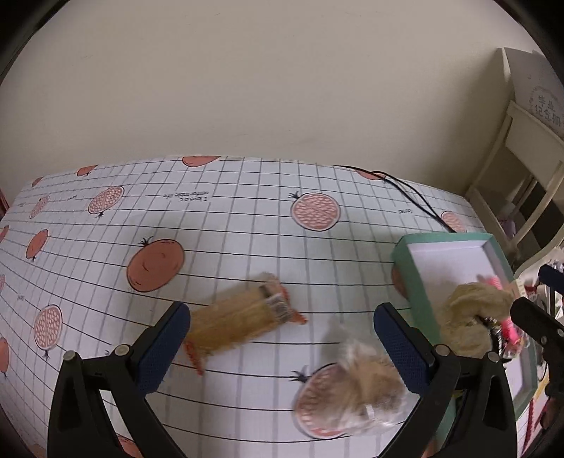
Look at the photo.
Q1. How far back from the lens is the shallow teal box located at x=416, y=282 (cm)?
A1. I'd say 18.3 centimeters.

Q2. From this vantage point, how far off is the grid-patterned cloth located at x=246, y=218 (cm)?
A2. 24.8 centimeters, roughly.

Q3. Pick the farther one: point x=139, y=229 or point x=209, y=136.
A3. Farther: point x=209, y=136

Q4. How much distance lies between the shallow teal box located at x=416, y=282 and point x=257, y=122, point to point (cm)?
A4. That's roughly 35.1 centimeters.

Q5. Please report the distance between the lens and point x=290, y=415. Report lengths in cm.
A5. About 12.8 centimeters from the camera.

